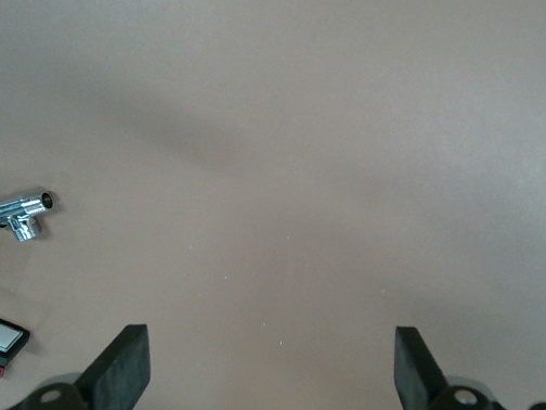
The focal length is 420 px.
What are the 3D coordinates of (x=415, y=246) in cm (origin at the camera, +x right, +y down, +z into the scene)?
(12.9, 3.8, 37.4)

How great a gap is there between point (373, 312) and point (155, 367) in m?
0.220

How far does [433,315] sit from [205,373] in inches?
9.06

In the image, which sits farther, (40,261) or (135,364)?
(40,261)

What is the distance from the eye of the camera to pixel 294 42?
0.329 metres

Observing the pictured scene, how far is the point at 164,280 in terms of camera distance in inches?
15.60

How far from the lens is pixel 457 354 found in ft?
1.327

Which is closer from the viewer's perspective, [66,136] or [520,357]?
[66,136]

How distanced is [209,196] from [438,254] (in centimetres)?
21.2

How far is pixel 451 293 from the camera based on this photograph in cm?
38.6

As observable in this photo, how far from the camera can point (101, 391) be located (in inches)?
4.77

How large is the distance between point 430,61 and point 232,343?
1.020 ft

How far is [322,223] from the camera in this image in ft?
1.221

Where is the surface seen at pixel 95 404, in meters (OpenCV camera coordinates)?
(-0.048, 0.054, 0.118)

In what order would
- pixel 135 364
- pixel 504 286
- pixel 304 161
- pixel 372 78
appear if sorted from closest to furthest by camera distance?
pixel 135 364
pixel 372 78
pixel 304 161
pixel 504 286

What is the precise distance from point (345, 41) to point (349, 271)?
20.0 centimetres

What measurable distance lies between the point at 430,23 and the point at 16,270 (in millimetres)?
422

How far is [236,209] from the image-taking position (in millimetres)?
373

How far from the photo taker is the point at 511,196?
1.167ft

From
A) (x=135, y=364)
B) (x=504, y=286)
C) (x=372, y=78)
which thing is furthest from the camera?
(x=504, y=286)

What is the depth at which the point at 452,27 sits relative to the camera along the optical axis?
31.9 centimetres

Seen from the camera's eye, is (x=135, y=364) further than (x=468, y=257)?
No

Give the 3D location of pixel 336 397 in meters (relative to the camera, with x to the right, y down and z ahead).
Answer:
(0.064, 0.194, 0.425)
